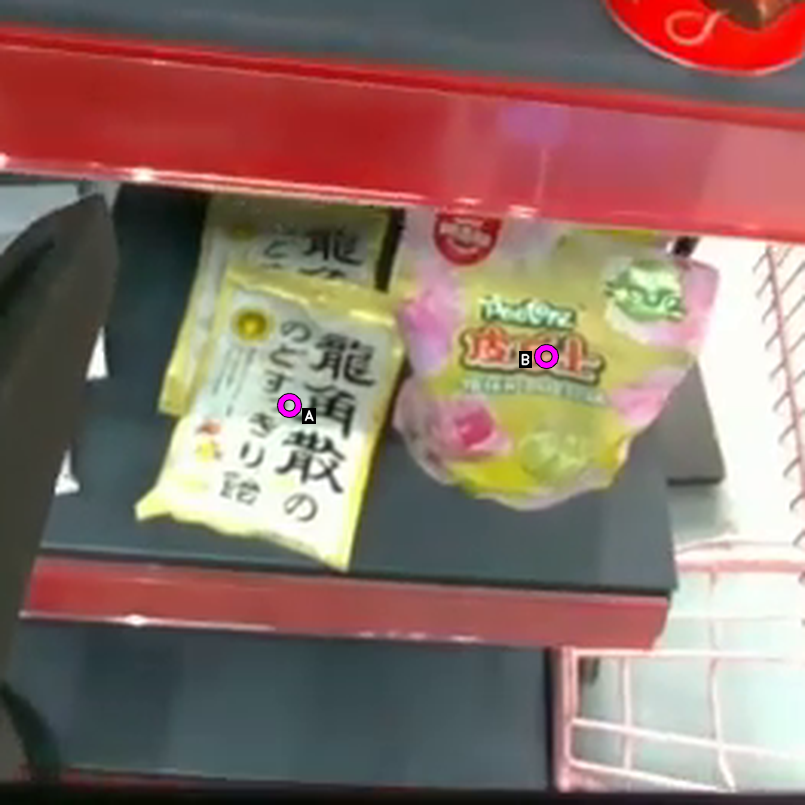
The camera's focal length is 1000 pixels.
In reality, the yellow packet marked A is 4.6 in wide.
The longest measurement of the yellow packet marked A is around 7.0 in.
